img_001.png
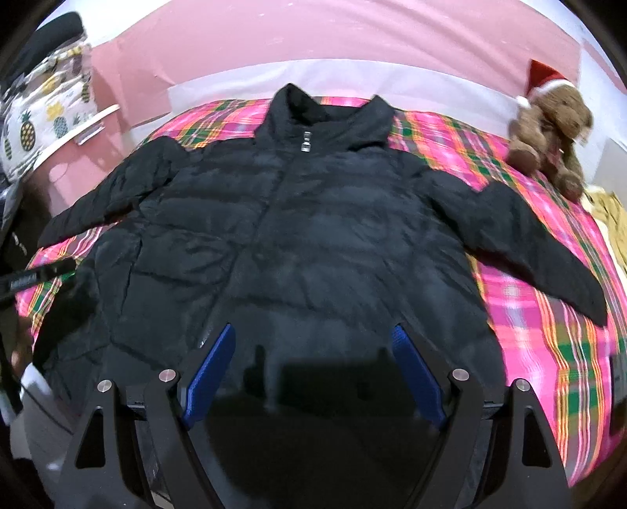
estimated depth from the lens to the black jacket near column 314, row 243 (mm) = 238
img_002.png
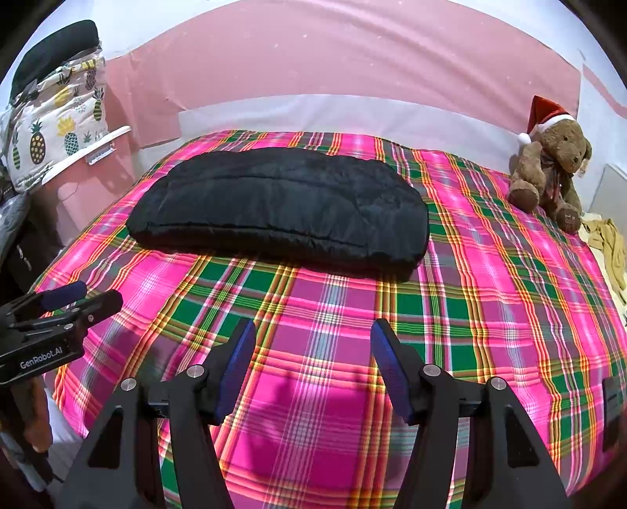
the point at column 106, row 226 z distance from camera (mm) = 399
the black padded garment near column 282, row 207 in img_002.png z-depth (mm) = 296
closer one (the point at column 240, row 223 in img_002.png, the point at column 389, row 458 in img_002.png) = point at column 389, row 458 in img_002.png
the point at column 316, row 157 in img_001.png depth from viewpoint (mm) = 367
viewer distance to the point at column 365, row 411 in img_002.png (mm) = 194
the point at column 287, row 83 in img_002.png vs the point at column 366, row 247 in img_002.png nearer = point at column 366, row 247 in img_002.png
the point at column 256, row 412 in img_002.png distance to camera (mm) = 191
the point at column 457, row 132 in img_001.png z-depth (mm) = 542
